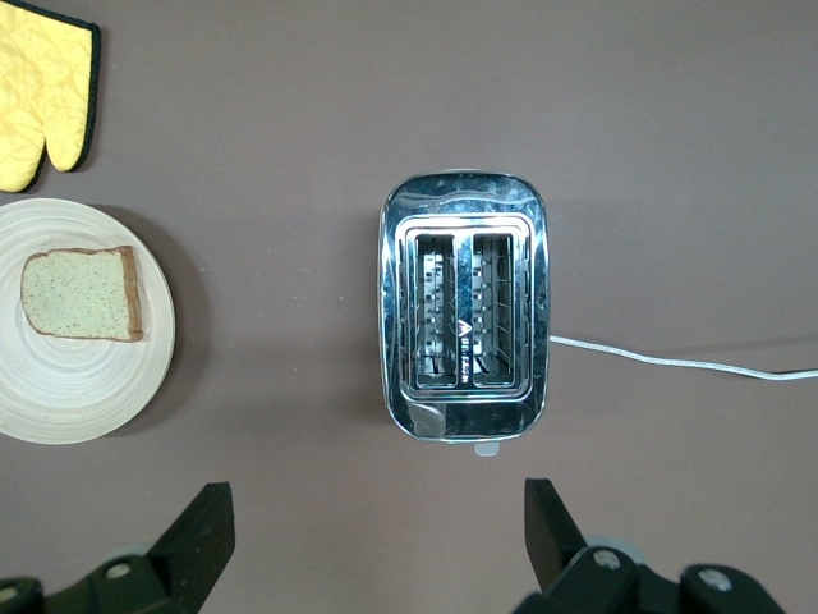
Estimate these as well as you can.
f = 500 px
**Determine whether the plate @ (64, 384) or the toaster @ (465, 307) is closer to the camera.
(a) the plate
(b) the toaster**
b

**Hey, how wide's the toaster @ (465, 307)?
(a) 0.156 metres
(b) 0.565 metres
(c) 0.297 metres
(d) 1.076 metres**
a

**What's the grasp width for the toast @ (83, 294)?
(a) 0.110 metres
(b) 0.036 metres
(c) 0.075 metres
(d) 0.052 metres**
a

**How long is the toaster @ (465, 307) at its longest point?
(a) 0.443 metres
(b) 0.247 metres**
b

